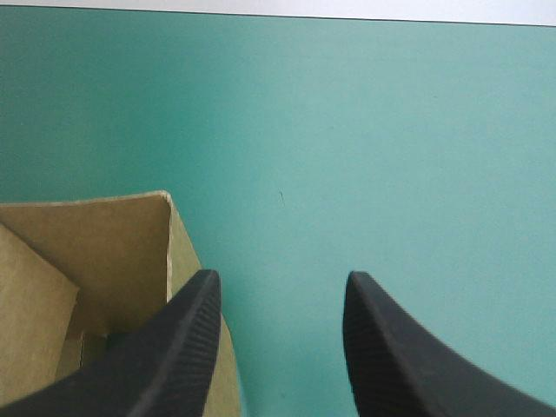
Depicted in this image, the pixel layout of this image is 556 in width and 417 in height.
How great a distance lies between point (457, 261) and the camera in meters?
0.380

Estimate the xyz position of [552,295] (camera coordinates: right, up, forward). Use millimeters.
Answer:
(233, -91, 367)

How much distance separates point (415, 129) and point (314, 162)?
10.7 cm

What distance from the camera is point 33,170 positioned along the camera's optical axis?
44.6cm

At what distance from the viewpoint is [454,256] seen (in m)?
0.381

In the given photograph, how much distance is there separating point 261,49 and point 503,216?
0.981 ft

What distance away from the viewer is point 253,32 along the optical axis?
48.7 cm

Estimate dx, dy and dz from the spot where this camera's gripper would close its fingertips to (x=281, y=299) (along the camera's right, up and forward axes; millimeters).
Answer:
(3, -65, 255)

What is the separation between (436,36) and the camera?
1.537 feet

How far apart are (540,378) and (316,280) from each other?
0.629ft

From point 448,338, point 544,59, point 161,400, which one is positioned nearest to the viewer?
point 161,400

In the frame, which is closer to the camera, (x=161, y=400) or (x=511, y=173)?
(x=161, y=400)

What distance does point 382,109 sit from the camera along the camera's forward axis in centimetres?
44.0

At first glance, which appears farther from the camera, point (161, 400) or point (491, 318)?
point (491, 318)

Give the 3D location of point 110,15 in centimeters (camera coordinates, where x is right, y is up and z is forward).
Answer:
(-19.8, 20.6, 51.5)

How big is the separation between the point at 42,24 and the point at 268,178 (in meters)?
0.342

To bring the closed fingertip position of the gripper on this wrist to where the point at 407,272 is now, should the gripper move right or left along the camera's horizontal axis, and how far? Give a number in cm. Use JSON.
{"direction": "right", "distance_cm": 11.3}

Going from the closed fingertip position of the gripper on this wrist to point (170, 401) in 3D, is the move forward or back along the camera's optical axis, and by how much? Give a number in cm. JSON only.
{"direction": "back", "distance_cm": 5.0}

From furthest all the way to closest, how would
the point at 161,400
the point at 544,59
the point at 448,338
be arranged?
the point at 544,59, the point at 448,338, the point at 161,400

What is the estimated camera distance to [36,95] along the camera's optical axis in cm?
48.0

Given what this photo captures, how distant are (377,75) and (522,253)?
0.725 feet

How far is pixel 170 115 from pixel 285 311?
0.236 m

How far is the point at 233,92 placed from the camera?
46.2cm

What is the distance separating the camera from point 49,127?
1.522ft

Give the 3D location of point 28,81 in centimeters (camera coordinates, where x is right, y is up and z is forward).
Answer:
(-28.0, 12.1, 48.8)

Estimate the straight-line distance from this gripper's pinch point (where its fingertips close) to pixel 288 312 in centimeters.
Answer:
26.2

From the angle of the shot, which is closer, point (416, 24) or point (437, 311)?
point (437, 311)
